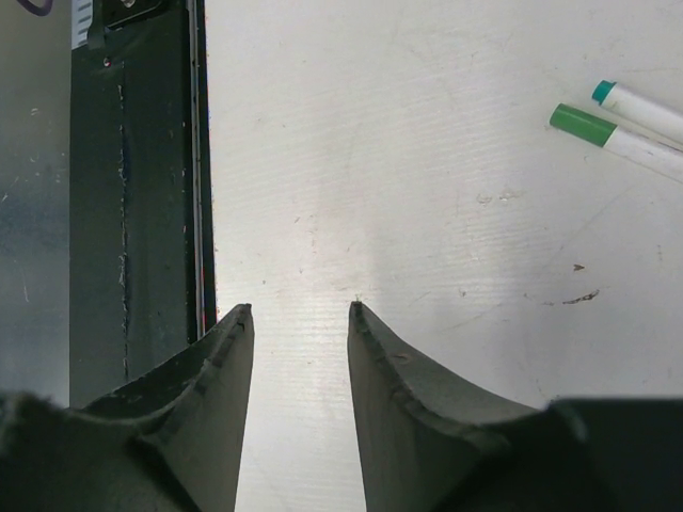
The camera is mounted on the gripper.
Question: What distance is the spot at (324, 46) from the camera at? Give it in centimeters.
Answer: 31.8cm.

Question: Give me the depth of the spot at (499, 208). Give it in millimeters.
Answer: 271mm.

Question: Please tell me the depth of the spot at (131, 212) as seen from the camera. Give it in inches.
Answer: 14.5in.

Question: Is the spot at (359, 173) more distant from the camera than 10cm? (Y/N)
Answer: Y.

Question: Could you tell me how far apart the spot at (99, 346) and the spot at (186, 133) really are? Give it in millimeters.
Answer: 192mm.

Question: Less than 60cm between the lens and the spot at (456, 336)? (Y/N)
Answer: Y.

